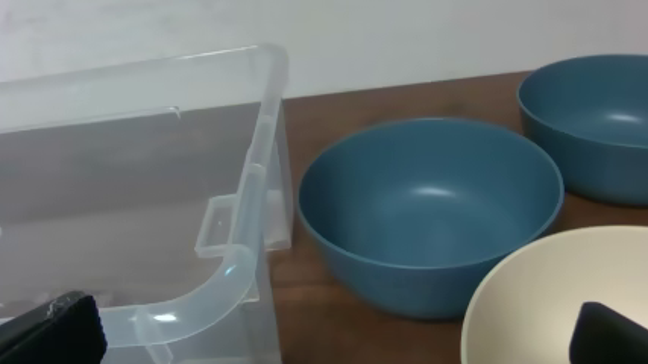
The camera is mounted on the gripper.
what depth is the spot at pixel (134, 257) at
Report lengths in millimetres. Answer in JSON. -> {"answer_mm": 387}
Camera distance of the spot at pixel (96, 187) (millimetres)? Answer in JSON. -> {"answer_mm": 427}
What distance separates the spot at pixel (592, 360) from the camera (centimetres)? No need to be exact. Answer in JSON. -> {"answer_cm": 9}
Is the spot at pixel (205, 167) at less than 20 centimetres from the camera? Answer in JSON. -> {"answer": false}
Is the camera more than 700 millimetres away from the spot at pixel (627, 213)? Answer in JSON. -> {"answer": false}
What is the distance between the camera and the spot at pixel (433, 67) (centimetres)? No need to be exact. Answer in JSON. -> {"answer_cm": 59}
